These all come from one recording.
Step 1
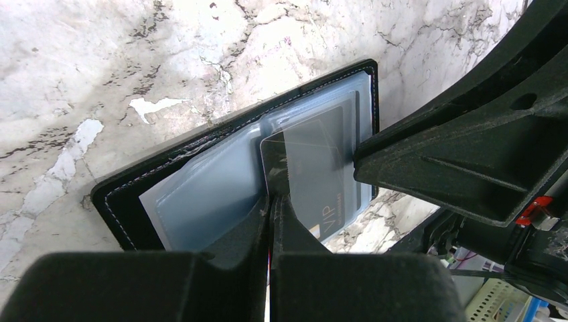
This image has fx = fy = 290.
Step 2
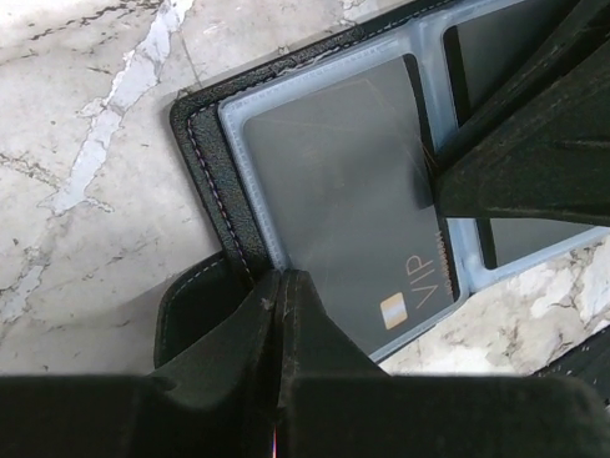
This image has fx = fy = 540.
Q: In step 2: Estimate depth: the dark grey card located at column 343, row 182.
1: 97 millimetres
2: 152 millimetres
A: 2
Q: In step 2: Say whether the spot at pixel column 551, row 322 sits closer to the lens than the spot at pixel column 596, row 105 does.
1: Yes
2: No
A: 2
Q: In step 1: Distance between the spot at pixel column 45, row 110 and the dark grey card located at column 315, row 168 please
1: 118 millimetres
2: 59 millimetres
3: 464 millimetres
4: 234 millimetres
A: 1
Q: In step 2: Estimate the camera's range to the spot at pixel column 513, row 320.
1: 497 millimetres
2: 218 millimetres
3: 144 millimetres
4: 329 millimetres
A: 2
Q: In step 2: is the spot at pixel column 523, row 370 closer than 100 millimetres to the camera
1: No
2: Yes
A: 1
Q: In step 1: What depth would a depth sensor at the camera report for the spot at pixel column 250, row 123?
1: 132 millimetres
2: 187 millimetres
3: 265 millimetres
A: 1
